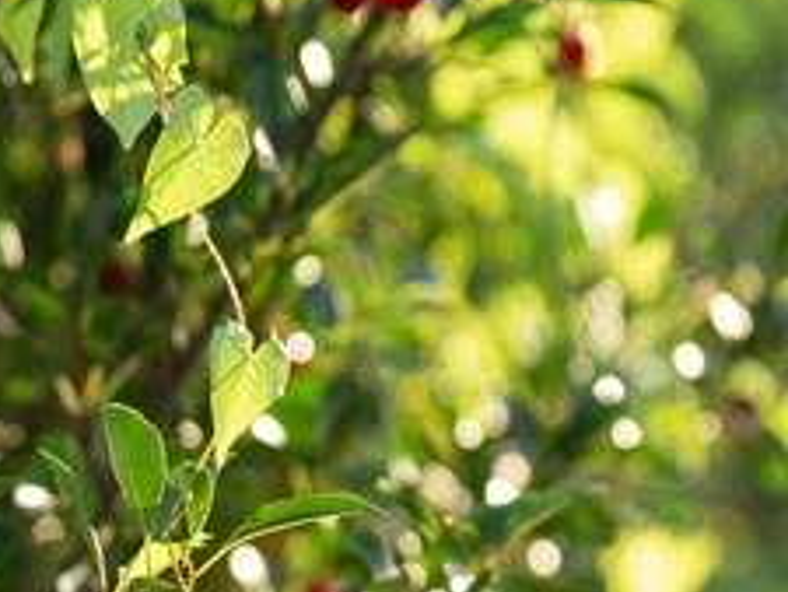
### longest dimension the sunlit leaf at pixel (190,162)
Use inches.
roughly 1.8 inches

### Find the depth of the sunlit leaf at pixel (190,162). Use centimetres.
roughly 108.7 centimetres

